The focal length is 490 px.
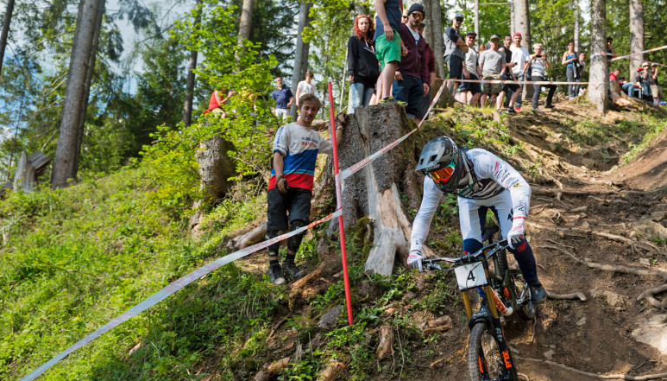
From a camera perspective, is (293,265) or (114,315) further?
(114,315)

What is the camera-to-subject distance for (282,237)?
15.3 feet

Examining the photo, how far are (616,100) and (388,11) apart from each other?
1037cm

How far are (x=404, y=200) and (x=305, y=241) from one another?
1.35 m

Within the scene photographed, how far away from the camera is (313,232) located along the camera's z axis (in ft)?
20.4

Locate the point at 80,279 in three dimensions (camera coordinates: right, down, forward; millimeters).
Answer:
(-4326, 1521, 8172)

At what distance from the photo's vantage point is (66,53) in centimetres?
2294

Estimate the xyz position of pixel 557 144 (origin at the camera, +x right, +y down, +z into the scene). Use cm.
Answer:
(467, -95, 1032)

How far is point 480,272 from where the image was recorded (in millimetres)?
3683

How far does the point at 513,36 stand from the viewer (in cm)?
1382

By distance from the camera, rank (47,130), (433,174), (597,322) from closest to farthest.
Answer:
(433,174) < (597,322) < (47,130)

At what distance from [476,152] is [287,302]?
243 cm

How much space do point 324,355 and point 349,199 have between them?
2.25 metres

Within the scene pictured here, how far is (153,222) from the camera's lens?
9292 millimetres

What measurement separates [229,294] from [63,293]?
13.5ft

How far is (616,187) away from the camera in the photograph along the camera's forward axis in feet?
25.8

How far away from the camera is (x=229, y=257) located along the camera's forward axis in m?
3.96

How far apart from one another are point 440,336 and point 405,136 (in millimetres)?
2590

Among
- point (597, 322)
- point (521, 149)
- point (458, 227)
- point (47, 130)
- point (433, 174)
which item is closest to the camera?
point (433, 174)

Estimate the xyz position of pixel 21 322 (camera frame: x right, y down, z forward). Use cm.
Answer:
(-486, 205, 739)

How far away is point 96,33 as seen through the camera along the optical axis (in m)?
18.8

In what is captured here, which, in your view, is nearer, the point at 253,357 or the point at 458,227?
the point at 253,357
